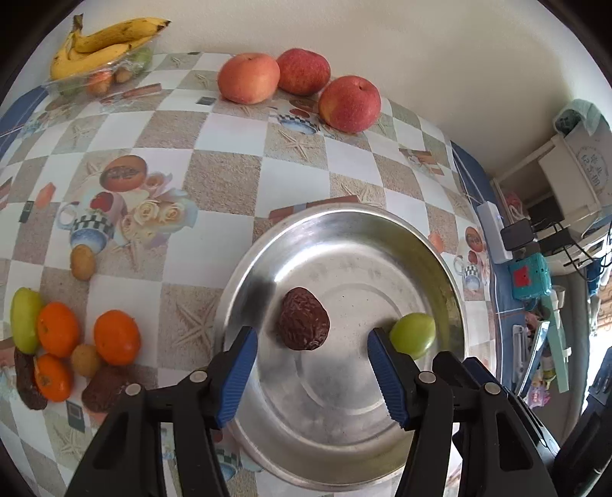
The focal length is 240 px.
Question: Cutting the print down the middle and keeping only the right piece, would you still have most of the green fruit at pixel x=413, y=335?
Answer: yes

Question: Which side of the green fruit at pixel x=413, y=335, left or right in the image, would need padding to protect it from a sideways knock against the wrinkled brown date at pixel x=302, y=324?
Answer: left

